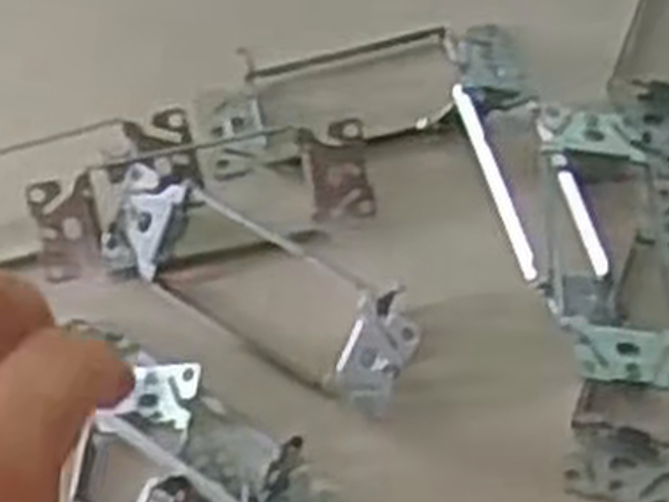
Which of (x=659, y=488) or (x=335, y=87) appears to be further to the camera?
(x=335, y=87)

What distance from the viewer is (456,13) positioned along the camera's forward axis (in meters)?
0.482

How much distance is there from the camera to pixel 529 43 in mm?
478

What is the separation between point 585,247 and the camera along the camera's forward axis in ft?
1.444

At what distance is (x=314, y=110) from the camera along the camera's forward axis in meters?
0.466

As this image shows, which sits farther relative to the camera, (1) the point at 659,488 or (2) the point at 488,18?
(2) the point at 488,18

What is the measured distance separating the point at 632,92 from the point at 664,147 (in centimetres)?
2.3

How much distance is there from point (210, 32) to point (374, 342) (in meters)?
0.135

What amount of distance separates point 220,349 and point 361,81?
10.4cm

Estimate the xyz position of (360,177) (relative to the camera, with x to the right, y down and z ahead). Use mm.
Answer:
(8, -23, 444)

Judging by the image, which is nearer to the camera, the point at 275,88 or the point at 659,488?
the point at 659,488

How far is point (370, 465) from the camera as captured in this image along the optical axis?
16.17 inches

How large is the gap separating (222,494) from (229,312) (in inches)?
2.74

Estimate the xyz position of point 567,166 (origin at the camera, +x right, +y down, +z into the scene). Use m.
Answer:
(0.074, -0.027, 0.451)

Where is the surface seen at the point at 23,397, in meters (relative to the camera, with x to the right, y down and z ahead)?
(-0.067, 0.032, 0.304)

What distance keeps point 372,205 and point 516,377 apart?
0.235ft

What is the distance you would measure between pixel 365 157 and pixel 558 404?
103 millimetres

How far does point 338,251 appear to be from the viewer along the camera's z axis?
0.449 m

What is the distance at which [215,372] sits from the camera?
43.0cm

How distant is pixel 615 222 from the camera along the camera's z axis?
0.442 meters

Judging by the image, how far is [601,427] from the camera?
41.1 cm
